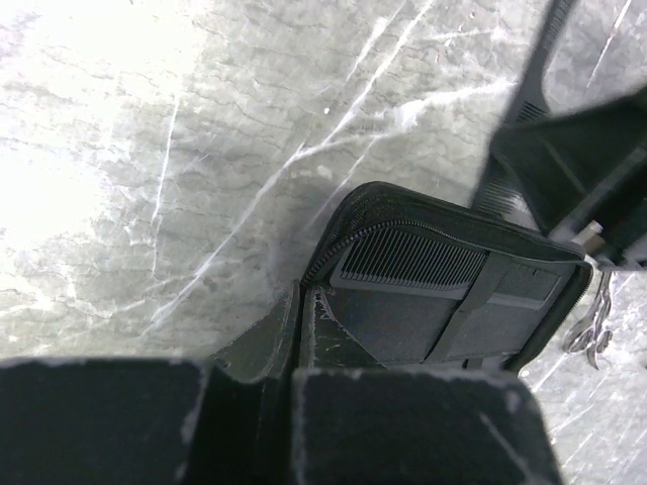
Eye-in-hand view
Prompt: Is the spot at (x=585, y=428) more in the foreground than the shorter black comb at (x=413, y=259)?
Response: no

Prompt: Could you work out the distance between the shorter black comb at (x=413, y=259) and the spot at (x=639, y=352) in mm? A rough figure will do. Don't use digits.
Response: three hundred forty-five millimetres

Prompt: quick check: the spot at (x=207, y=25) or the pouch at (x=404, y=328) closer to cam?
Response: the spot at (x=207, y=25)

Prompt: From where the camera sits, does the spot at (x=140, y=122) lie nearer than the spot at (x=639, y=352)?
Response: yes

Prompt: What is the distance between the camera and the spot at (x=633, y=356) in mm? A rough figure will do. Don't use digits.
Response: three hundred seventy-two millimetres

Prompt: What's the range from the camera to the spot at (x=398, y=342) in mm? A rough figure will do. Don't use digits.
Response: one hundred ninety-seven millimetres

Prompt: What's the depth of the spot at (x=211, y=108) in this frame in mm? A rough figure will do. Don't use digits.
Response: one hundred seventy-one millimetres

